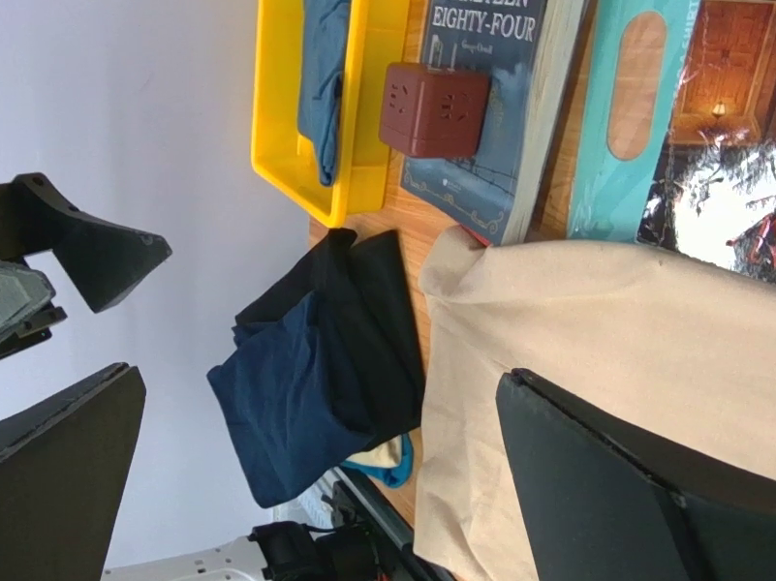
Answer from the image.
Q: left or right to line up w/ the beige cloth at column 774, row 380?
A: right
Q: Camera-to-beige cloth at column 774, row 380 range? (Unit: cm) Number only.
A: 31
